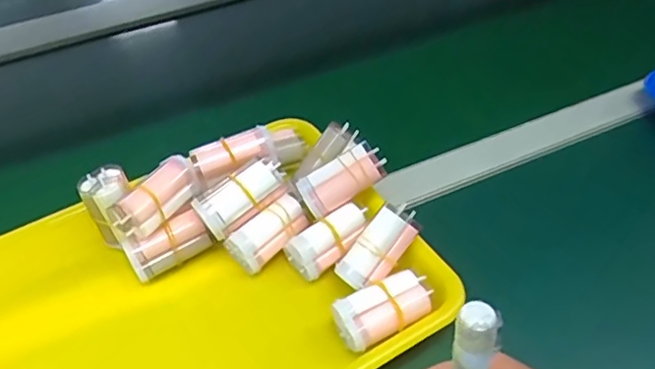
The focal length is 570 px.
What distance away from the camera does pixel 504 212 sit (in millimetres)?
659

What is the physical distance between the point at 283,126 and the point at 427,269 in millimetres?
196

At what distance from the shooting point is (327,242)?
426 mm

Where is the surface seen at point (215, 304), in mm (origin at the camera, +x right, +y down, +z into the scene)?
(-90, 96, 454)

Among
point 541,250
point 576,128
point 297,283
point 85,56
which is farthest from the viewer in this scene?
point 85,56

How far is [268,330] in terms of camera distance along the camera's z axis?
0.439 meters

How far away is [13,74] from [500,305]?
138.7cm

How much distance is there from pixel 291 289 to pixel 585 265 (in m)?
0.393

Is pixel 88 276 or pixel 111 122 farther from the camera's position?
pixel 111 122

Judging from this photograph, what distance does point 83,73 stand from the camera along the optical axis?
148.6 centimetres

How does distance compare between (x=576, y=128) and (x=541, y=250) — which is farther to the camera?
(x=541, y=250)

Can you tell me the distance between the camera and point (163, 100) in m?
1.459

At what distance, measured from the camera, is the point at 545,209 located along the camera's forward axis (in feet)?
2.033

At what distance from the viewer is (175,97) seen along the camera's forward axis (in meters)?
1.442

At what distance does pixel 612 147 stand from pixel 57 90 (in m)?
1.442

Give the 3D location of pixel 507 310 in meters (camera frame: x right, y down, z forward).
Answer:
(0.246, 0.172, 0.770)

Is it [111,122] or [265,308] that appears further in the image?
[111,122]

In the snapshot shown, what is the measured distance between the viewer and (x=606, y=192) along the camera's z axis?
1.849 ft

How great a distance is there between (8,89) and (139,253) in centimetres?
138.2

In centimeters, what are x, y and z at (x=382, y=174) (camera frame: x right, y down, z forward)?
(4.3, -0.8, 44.4)

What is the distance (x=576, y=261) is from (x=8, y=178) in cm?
152.6

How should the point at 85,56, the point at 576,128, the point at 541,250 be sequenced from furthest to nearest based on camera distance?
1. the point at 85,56
2. the point at 541,250
3. the point at 576,128

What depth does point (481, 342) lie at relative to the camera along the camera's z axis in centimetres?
24.4
